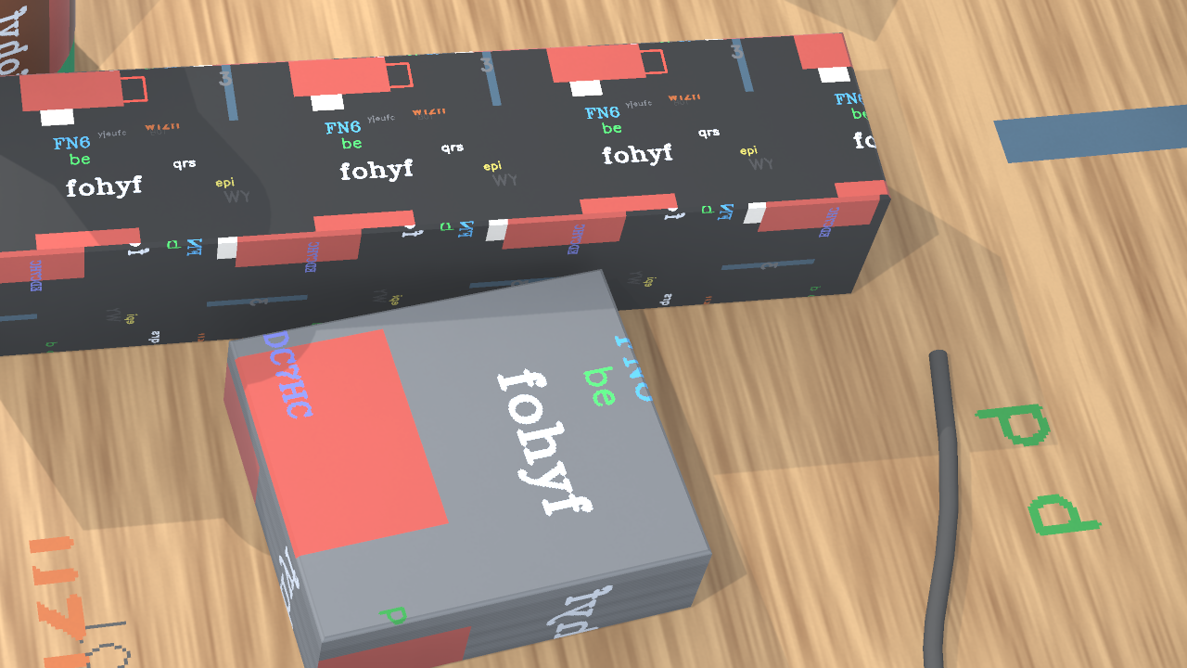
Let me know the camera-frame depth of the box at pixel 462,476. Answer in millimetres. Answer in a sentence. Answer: The camera is 560 millimetres from the box at pixel 462,476.
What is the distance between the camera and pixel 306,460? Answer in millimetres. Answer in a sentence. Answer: It's roughly 556 millimetres from the lens.
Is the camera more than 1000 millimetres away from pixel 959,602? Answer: no
